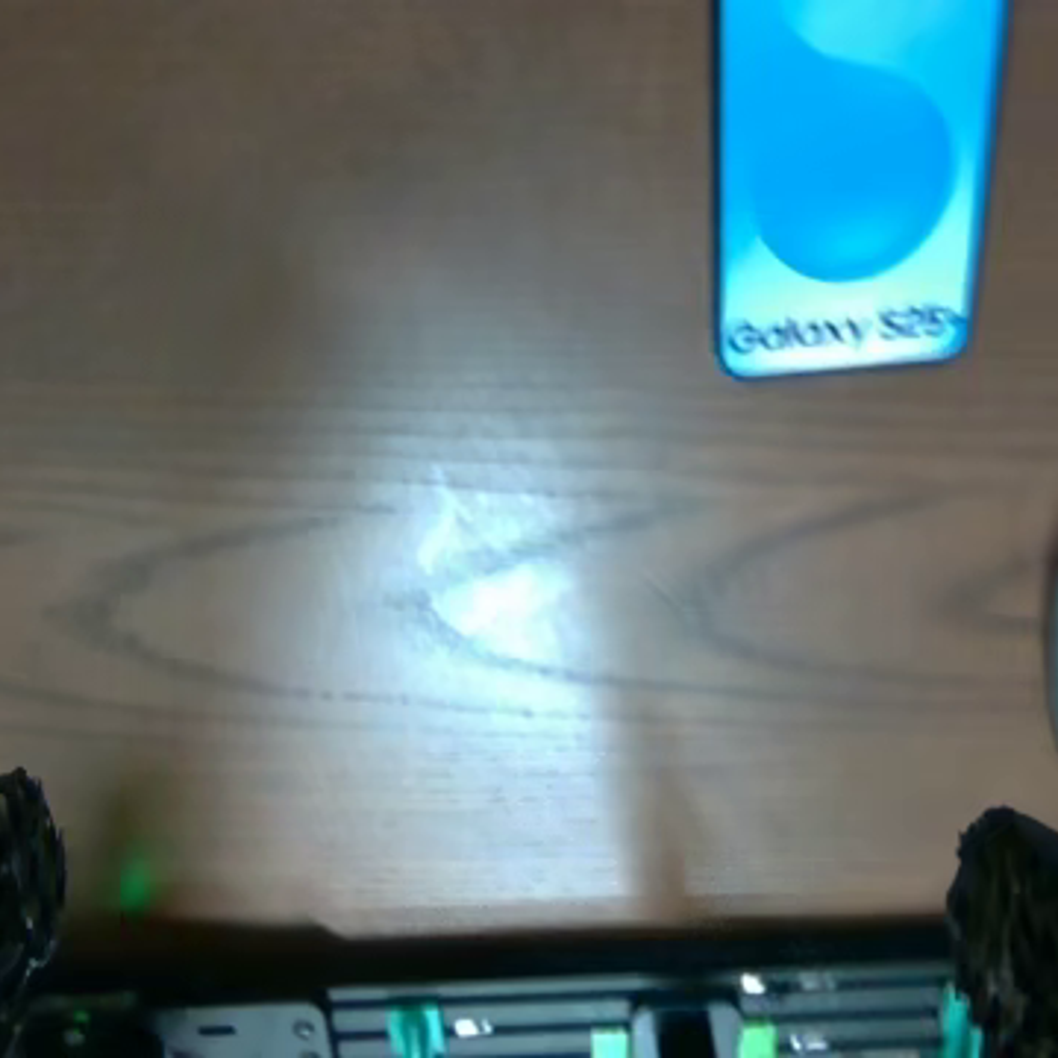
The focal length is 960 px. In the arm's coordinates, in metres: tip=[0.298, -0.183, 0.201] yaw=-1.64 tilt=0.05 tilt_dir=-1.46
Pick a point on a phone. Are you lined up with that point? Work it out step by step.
Phone: pixel (859, 77)
Where the gripper would land: (468, 335)
Error right in the image ≈ 0.102 m
Error up in the image ≈ 0.071 m
Image right, in the arm's axes = (cos(yaw), sin(yaw)) = (cos(-1.64), sin(-1.64)) = (-0.069, -0.998)
Image up, in the arm's axes = (-sin(yaw), cos(yaw)) = (0.998, -0.069)
Move = error right × image right + error up × image up = 0.102 × (-0.069, -0.998) + 0.071 × (0.998, -0.069) = (0.064, -0.107) m
Goal = tip + move = (0.298, -0.183) + (0.064, -0.107) = (0.362, -0.290) m
Length of the move = √(0.064² + (-0.107)²) = 0.125 m
Lined up (within 0.02 m)? 0.125 ≥ 0.02, so no
